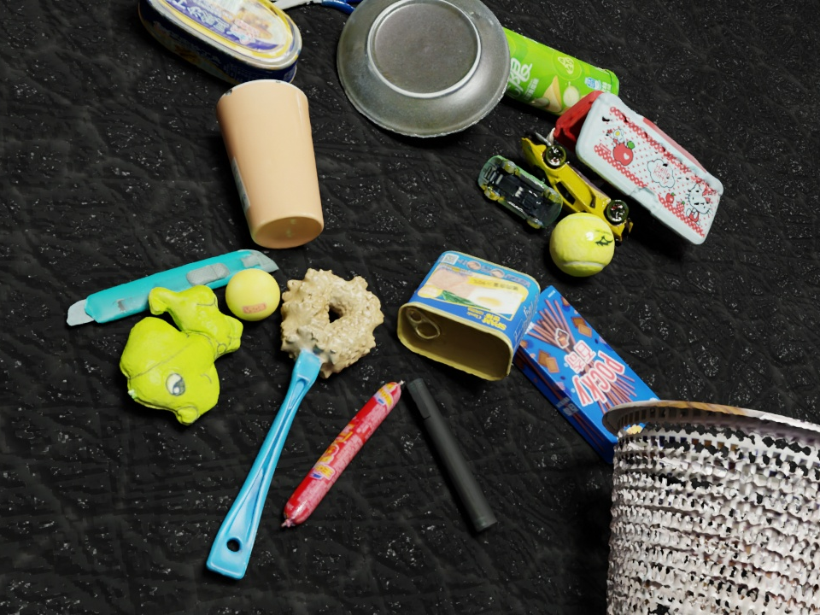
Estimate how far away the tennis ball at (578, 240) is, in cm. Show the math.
Edges: (549, 244), (615, 244)
Real size ≈ 6.7 cm
Apparent size = 615 - 549 = 66 px
Focal length ≈ 780 px
Distance = focal length × real size / apparent size = 780 × 6.7 / 66 = 79.2 cm
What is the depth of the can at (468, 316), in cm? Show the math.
Edges: (398, 308), (515, 352)
Real size ≈ 10.7 cm
Apparent size = √((515 - 398)² + (352 - 308)²) = 125 px
Distance = focal length × real size / apparent size = 780 × 10.7 / 125 = 66.8 cm
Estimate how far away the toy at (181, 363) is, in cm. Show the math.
Edges: (205, 286), (155, 409)
Real size ≈ 9.4 cm
Apparent size = √((205 - 155)² + (409 - 286)²) = 133 px
Distance = focal length × real size / apparent size = 780 × 9.4 / 133 = 55.1 cm
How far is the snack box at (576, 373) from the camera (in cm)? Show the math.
Edges: (548, 286), (654, 399)
Real size ≈ 14.4 cm
Apparent size = √((654 - 548)² + (399 - 286)²) = 155 px
Distance = focal length × real size / apparent size = 780 × 14.4 / 155 = 72.5 cm
